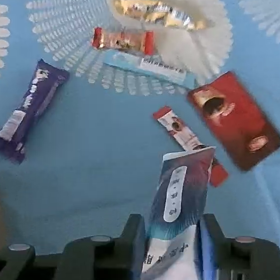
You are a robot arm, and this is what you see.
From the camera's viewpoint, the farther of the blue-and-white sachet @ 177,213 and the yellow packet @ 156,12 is the yellow packet.
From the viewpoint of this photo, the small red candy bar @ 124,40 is 0.436 m away.
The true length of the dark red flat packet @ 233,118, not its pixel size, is 0.111 m.
